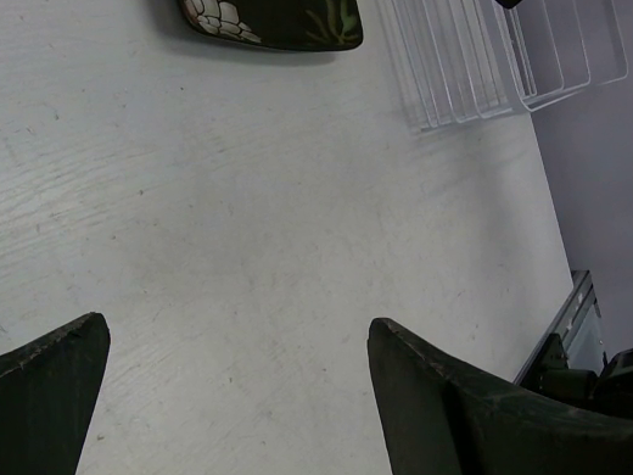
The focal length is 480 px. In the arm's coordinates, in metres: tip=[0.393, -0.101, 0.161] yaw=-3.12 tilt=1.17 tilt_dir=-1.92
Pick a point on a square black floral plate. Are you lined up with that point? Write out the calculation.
Square black floral plate: pixel (306, 14)
Going straight down, the gripper lands at: (70, 334)
Gap right in the image: about 0.170 m
Gap up in the image: about 0.263 m
Image right, in the arm's axes = (cos(yaw), sin(yaw)) = (cos(-3.12), sin(-3.12)) = (-1.000, -0.022)
Image up, in the arm's axes = (-sin(yaw), cos(yaw)) = (0.022, -1.000)
Move = gap right * image right + gap up * image up = 0.170 * (-1.000, -0.022) + 0.263 * (0.022, -1.000) = (-0.164, -0.267) m
New position = tip + move = (0.393, -0.101) + (-0.164, -0.267) = (0.229, -0.368) m
Distance to move = sqrt((-0.164)^2 + (-0.267)^2) = 0.313 m
Lined up (within 0.02 m)? 0.313 >= 0.02, so no
